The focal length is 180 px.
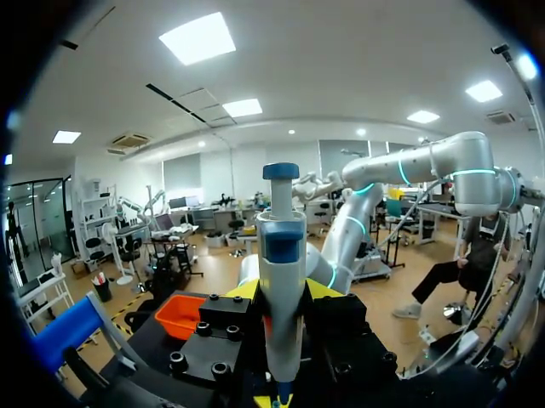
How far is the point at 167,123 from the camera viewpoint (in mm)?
2610

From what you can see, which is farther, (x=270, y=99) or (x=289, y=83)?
(x=270, y=99)

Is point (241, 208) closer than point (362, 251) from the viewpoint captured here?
No

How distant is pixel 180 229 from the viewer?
2049mm

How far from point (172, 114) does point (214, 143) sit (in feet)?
6.75

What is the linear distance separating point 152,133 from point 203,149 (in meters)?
2.01

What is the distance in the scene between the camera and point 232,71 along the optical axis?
1603mm

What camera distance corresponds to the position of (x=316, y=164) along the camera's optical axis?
5086 mm

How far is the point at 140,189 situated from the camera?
4386 mm

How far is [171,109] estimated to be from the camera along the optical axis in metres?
2.13

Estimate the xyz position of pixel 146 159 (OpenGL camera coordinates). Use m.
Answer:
(-4.153, 1.657, -4.274)

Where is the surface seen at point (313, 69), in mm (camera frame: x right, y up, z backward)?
(398, 1770, -1678)

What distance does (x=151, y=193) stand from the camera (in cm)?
250.3

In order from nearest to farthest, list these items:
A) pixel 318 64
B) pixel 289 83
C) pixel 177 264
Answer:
pixel 318 64 < pixel 289 83 < pixel 177 264

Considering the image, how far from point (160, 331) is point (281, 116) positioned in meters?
3.82

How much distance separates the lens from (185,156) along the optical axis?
16.887 feet

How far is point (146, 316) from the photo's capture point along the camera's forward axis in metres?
0.70

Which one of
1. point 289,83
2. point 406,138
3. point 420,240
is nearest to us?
point 289,83

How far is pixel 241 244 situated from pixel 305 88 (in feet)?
10.40

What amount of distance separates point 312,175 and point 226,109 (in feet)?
6.00

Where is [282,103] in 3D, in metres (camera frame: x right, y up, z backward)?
(0.016, 1.884, -2.697)

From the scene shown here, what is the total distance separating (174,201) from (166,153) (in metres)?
1.67

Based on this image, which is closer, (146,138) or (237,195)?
(146,138)
